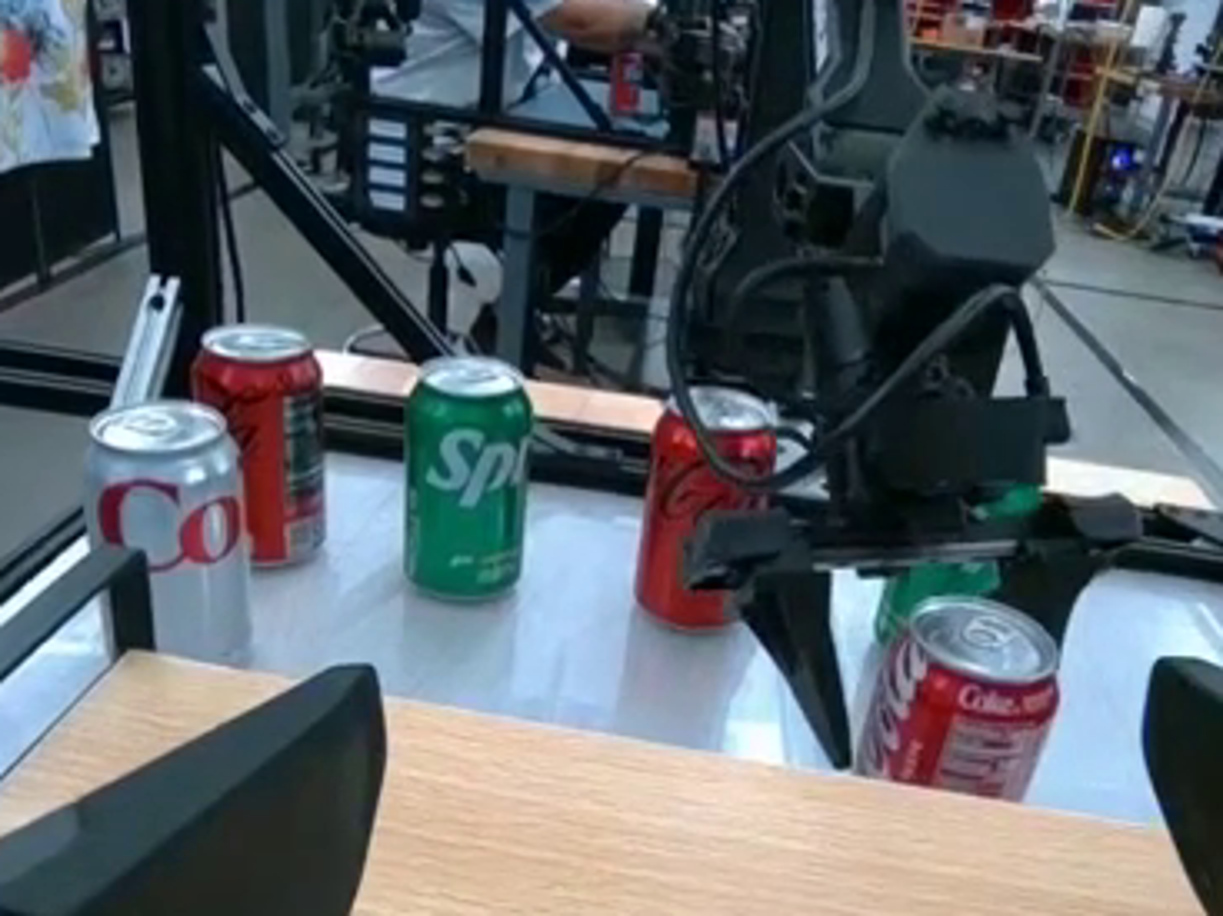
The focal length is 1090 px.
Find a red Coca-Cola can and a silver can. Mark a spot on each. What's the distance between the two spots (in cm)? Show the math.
Red Coca-Cola can: at (961, 704), depth ≈ 37.6 cm
Silver can: at (161, 464), depth ≈ 45.1 cm
Gap across the image ≈ 32.6 cm
Depth gap = 45.1 - 37.6 = 7.5 cm
Distance = √(gap across the image² + depth gap²) = √(32.6² + 7.5²) = 33.5 cm
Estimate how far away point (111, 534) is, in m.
0.46
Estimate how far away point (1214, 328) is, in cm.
491.7
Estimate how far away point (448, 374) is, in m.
0.57
